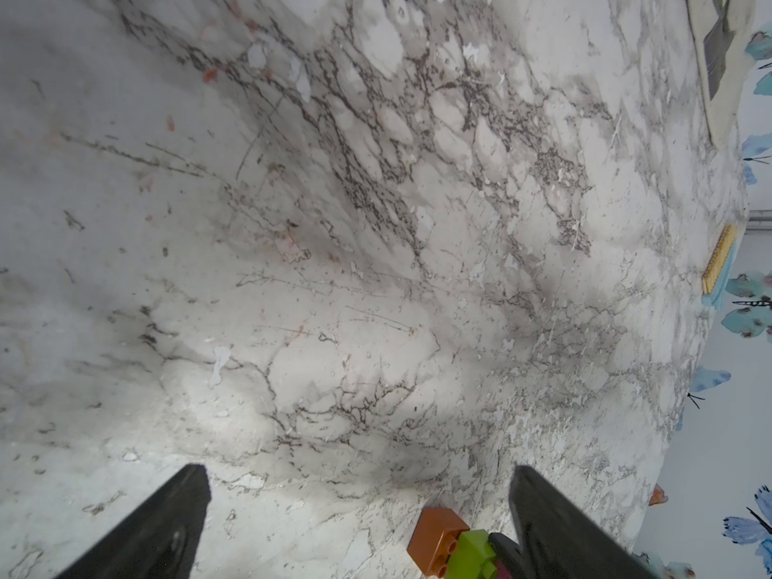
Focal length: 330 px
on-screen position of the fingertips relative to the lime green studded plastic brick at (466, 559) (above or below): above
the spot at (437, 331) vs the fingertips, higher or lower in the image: higher
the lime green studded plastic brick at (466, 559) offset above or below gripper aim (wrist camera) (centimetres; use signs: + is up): -14.5
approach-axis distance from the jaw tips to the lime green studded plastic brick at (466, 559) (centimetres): 5.0
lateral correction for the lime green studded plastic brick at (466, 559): right
